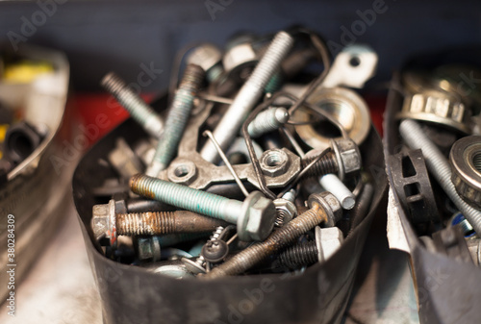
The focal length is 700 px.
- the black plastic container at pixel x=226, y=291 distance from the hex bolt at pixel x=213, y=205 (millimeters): 48
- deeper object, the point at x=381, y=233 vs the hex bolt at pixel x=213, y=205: point at x=381, y=233
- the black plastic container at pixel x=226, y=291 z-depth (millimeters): 279
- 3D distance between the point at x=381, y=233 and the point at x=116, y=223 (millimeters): 146
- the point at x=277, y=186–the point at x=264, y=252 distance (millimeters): 38
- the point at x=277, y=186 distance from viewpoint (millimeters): 331
